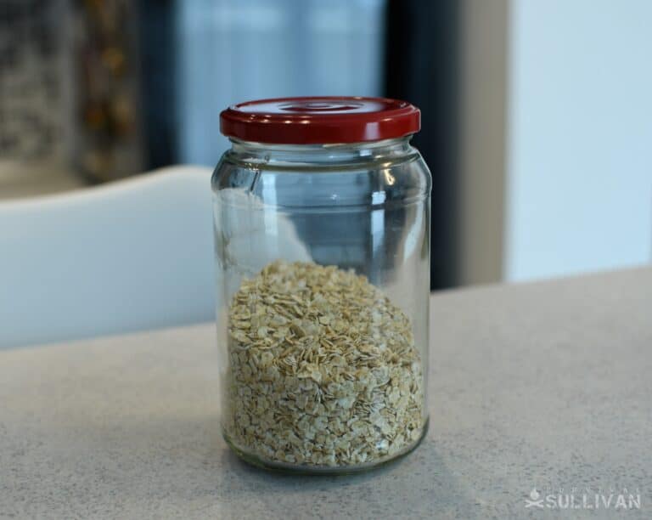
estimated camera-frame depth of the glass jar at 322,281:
0.587 metres
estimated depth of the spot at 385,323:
0.579 metres
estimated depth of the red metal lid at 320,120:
0.541 metres
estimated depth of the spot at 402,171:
0.581 metres
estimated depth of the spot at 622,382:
0.688 metres
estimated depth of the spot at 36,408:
0.670 metres
